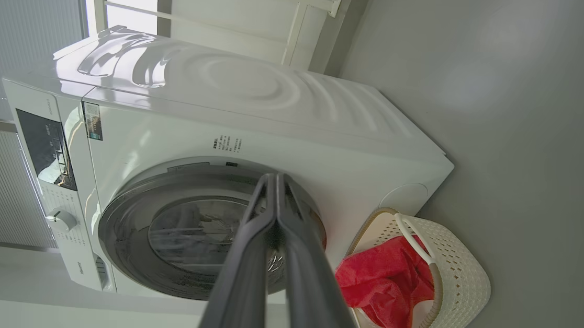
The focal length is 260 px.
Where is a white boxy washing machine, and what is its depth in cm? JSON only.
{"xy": [159, 118], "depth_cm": 40.8}
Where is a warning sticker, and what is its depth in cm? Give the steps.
Location: (92, 109)
Edges: (90, 103), (95, 139)
Apparent size = √((95 − 90)² + (139 − 103)²) = 36 px
Physical size ≈ 6.0 cm
Depth = focal length × physical size / apparent size = 260 × 6.0 / 36 = 43.3 cm
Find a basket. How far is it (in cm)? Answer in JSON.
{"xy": [462, 282], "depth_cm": 37.6}
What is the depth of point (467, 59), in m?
0.537
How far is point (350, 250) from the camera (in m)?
0.615
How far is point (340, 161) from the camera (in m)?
0.474
